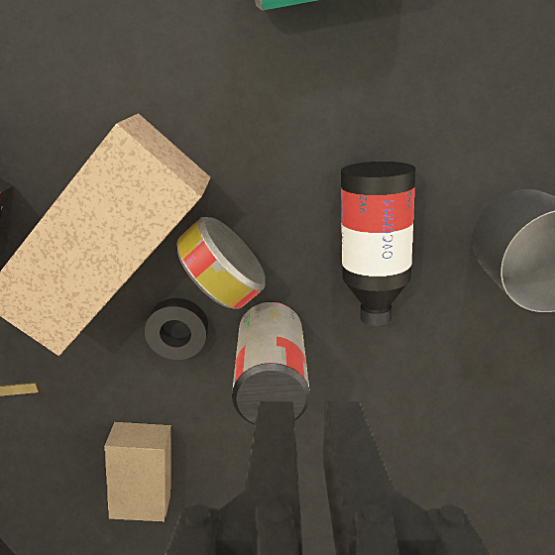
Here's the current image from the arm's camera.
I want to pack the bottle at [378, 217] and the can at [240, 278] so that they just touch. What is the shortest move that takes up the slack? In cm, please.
7
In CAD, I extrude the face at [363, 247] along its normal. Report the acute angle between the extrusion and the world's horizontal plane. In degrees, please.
57
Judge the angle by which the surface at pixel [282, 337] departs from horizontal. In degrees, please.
90
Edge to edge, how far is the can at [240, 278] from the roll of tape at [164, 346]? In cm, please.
5
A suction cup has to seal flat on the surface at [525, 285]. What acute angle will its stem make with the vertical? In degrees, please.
88
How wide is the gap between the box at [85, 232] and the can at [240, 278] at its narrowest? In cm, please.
1
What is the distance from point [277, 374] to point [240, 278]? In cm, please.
8
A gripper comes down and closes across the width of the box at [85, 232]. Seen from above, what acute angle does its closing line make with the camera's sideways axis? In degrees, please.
45
